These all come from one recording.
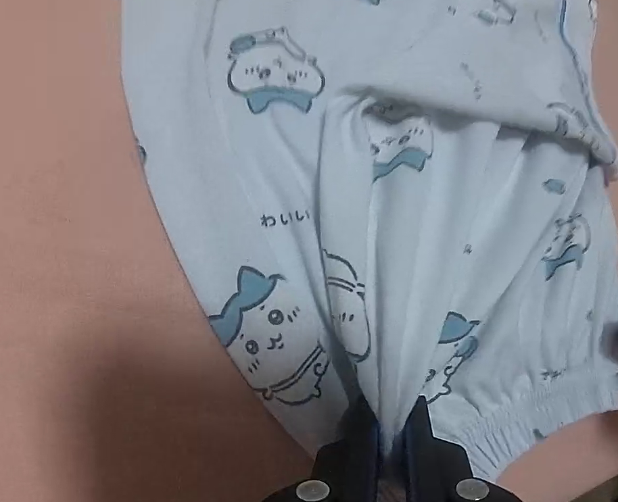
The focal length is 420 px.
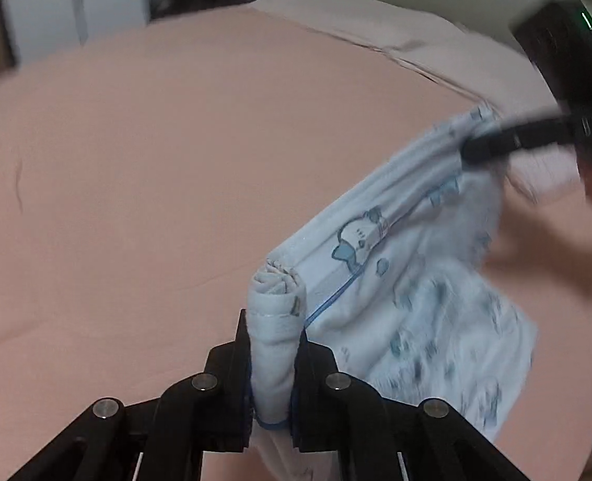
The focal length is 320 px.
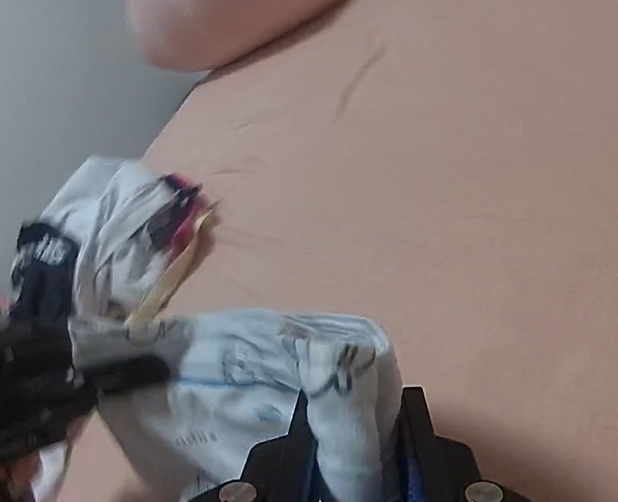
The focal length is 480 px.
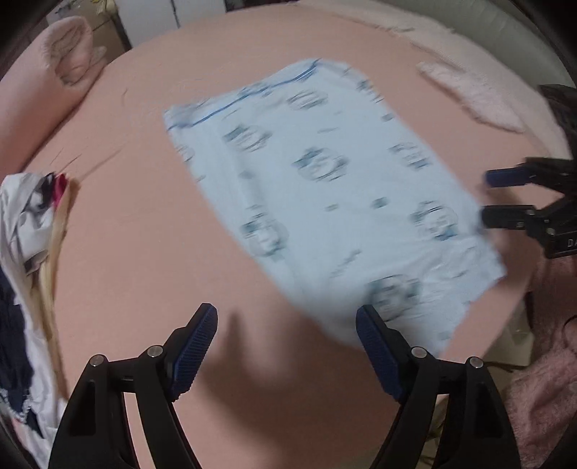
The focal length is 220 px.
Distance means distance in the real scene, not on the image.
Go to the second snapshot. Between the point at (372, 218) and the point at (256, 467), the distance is 15.5 cm.
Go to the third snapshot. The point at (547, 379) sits 18.1 cm from the camera.
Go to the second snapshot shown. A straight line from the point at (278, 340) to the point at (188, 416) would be 3.1 cm long.
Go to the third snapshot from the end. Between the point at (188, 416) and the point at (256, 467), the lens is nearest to the point at (188, 416).
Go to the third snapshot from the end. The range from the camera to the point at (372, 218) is 15.0 cm.
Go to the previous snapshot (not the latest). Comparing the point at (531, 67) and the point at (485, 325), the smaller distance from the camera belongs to the point at (485, 325).
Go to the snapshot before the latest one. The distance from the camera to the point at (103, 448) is 40.5 cm.
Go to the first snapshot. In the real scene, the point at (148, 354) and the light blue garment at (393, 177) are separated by 9.5 cm, point to point.
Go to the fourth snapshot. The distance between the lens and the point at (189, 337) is 7.7 cm.
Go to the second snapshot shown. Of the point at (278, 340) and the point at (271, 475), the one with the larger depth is the point at (271, 475).
